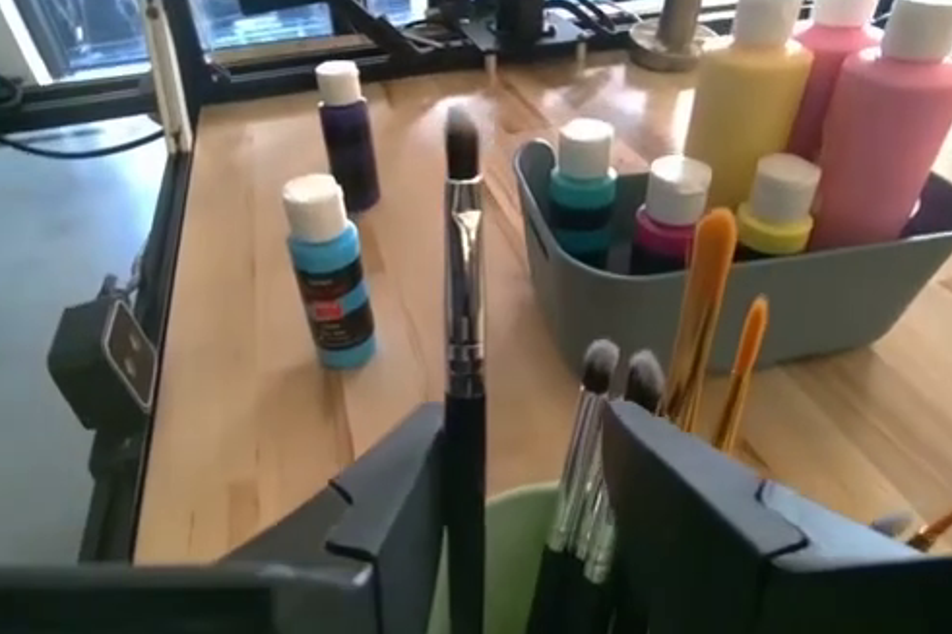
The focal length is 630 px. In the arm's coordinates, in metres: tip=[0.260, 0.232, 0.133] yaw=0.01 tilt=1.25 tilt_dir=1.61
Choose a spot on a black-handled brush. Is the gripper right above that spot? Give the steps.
Black-handled brush: pixel (462, 276)
Going straight down, the gripper lands at: (545, 579)
Offset right in the picture ≈ -0.010 m
Offset up in the picture ≈ 0.003 m
Picture right, in the arm's axes = (cos(yaw), sin(yaw)) = (cos(0.01), sin(0.01)) = (1.000, 0.010)
Picture up, in the arm's axes = (-sin(yaw), cos(yaw)) = (-0.010, 1.000)
Move = offset right × picture right + offset up × picture up = -0.010 × (1.000, 0.010) + 0.003 × (-0.010, 1.000) = (-0.010, 0.003) m
Goal = tip + move = (0.260, 0.232) + (-0.010, 0.003) = (0.250, 0.235) m
Length of the move = √((-0.010)² + 0.003²) = 0.010 m
Lined up (within 0.02 m)? 0.010 < 0.02, so yes
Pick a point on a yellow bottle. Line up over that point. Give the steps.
Yellow bottle: pixel (749, 84)
Going straight down, the gripper lands at: (545, 579)
Offset right in the picture ≈ 0.110 m
Offset up in the picture ≈ 0.210 m
Picture right, in the arm's axes = (cos(yaw), sin(yaw)) = (cos(0.01), sin(0.01)) = (1.000, 0.010)
Picture up, in the arm's axes = (-sin(yaw), cos(yaw)) = (-0.010, 1.000)
Move = offset right × picture right + offset up × picture up = 0.110 × (1.000, 0.010) + 0.210 × (-0.010, 1.000) = (0.108, 0.211) m
Goal = tip + move = (0.260, 0.232) + (0.108, 0.211) = (0.368, 0.443) m
Length of the move = √(0.108² + 0.211²) = 0.237 m
Lined up before moving (within 0.02 m)? 0.237 ≥ 0.02, so no
